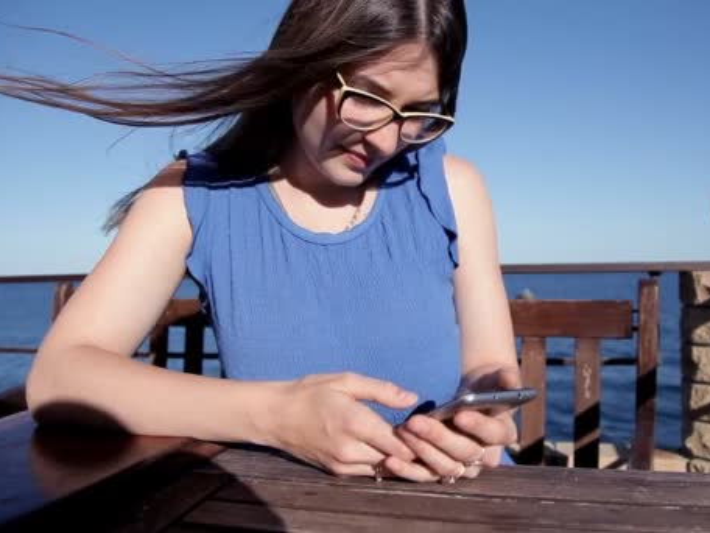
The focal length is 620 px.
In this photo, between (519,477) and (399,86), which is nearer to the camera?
(519,477)

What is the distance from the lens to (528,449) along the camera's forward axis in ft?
7.37

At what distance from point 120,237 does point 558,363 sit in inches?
80.0

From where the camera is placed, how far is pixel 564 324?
7.05 ft

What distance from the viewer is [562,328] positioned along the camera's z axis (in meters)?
2.15

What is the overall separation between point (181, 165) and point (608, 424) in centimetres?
1659

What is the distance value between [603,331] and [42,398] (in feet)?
5.65

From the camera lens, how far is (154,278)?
4.60 feet

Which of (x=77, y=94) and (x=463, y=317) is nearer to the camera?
(x=77, y=94)

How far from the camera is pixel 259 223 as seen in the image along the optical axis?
59.1 inches

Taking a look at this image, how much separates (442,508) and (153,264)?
0.86 m

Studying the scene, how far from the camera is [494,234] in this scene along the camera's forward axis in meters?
1.67

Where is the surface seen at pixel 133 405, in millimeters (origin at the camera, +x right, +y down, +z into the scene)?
(-373, 235, 1065)

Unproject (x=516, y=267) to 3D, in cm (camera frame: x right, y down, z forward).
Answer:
(86, 0, 326)

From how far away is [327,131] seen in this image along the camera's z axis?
1.38 m

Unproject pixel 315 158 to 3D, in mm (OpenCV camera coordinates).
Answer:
(-92, -254, 1455)

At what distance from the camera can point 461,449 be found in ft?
2.94

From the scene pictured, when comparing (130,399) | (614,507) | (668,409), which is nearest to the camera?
(614,507)

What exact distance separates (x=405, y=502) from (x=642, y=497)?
1.10ft

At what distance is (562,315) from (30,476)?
1758 mm

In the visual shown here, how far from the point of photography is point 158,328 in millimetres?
2699

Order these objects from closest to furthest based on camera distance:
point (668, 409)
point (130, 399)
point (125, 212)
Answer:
1. point (130, 399)
2. point (125, 212)
3. point (668, 409)

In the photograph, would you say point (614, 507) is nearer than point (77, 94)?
Yes
